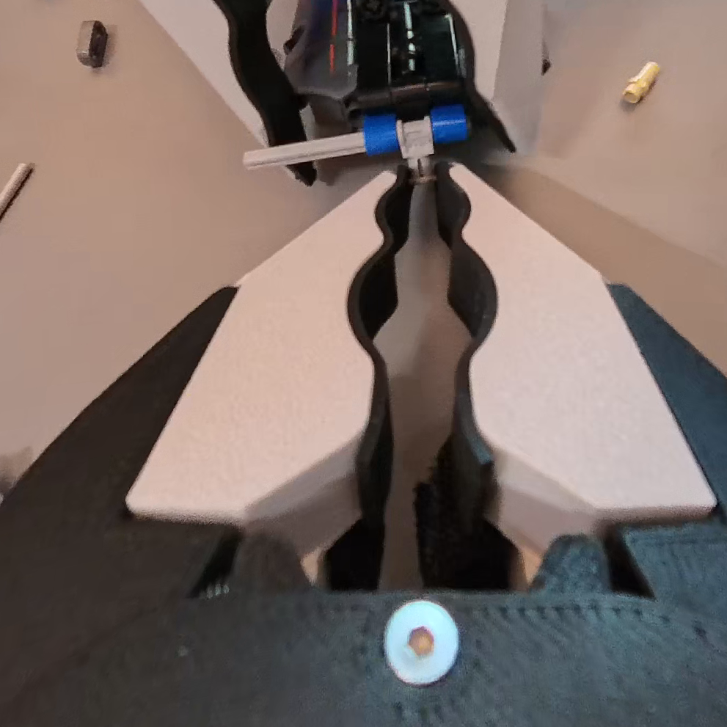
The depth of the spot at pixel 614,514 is 65 mm.
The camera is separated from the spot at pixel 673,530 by 64 mm.
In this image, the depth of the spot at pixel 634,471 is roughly 68 mm.
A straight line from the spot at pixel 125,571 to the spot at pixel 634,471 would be 54 mm long.
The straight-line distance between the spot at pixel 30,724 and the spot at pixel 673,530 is 58 mm.
